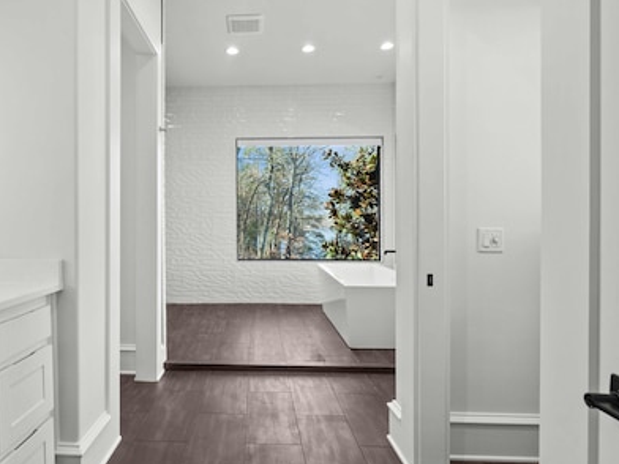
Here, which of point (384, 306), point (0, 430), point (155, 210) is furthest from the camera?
point (384, 306)

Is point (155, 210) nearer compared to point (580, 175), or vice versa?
point (580, 175)

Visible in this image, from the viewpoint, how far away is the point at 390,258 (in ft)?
21.2

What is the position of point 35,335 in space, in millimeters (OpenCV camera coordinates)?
(-1042, 394, 1591)

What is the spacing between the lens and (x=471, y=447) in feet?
7.84

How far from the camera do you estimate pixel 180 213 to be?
6.17m

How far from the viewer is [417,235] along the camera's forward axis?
7.21 ft

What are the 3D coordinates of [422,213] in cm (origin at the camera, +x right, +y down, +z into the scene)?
(50, -8, 220)

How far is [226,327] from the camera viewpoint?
4799mm

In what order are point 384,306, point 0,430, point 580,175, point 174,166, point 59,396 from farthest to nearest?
point 174,166 → point 384,306 → point 59,396 → point 0,430 → point 580,175

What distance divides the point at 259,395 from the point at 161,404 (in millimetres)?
658

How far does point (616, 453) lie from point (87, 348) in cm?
182

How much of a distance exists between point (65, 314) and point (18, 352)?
12.3 inches

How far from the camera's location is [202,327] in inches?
187

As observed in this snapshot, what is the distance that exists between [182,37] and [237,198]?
8.00ft

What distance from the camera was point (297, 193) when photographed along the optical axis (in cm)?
671

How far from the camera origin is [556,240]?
105cm

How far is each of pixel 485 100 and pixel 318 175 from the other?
4.40 metres

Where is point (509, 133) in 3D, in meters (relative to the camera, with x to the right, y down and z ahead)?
(0.95, -0.48, 2.44)

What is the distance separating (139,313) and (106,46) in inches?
73.5

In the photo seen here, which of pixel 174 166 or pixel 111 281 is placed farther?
pixel 174 166

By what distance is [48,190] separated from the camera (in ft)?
5.77
